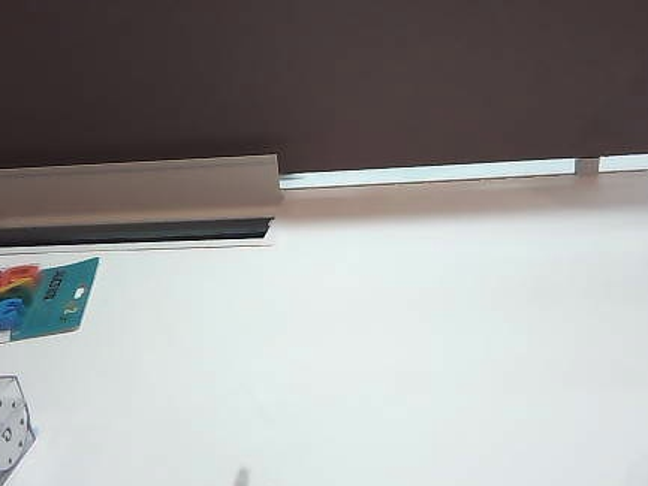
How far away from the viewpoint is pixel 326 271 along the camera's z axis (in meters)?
0.56

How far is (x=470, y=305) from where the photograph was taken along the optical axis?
1.594ft

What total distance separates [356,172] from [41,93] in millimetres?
351

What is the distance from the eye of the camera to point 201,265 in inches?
23.45

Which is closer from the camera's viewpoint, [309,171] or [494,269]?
[494,269]

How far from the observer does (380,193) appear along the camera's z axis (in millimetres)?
721

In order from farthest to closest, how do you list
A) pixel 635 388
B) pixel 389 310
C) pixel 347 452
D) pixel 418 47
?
1. pixel 418 47
2. pixel 389 310
3. pixel 635 388
4. pixel 347 452

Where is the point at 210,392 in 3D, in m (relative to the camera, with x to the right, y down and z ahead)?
(-0.070, 0.093, 0.420)

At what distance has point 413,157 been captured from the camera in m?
0.72

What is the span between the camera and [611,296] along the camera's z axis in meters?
0.48

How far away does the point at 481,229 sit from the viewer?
60.8 centimetres

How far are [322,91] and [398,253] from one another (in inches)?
8.38

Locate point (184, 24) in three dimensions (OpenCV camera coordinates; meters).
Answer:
(-0.139, -0.219, 0.684)

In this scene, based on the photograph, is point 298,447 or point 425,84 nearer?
point 298,447

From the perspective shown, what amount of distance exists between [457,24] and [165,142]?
1.078ft

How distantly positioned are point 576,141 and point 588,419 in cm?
39.5

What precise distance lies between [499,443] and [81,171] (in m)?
0.55

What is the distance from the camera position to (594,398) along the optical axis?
0.38 meters

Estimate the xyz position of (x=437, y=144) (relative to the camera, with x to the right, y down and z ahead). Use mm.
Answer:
(118, -102, 707)

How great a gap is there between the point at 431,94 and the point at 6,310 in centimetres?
43.6

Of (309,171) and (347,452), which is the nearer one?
(347,452)

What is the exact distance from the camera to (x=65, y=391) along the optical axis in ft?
1.44

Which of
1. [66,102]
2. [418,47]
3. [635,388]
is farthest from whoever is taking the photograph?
[66,102]
